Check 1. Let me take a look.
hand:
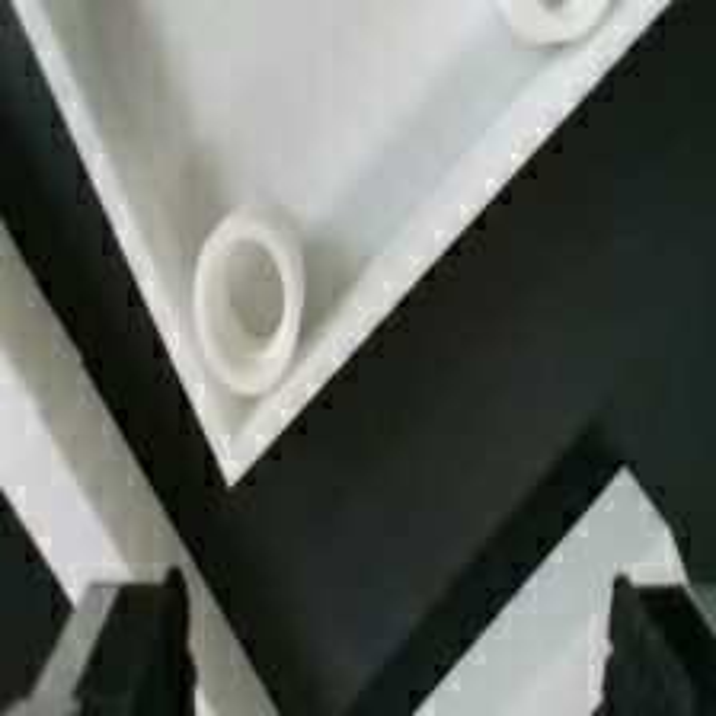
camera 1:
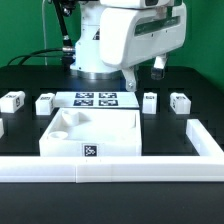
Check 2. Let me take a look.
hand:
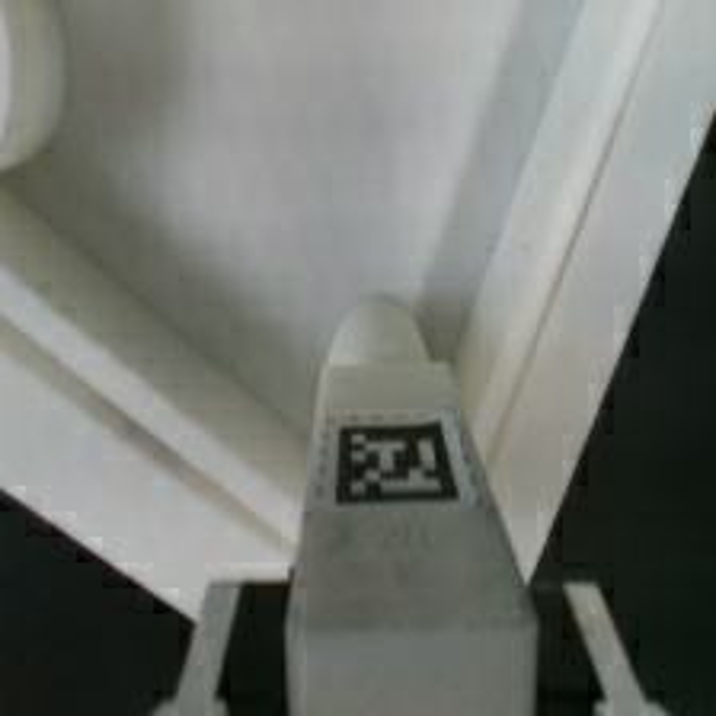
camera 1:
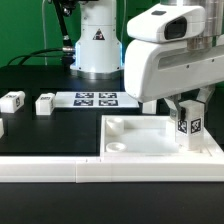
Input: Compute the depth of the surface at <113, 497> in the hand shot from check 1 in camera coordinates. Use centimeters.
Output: approximately 18.2cm
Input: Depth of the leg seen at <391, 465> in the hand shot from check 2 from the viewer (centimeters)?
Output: approximately 8.2cm
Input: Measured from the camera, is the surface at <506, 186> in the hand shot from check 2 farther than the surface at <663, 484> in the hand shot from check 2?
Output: no
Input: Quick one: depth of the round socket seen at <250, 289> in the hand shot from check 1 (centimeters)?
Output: approximately 18.4cm
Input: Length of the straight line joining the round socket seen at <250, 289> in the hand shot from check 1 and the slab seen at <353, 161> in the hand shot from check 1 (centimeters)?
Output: approximately 4.5cm
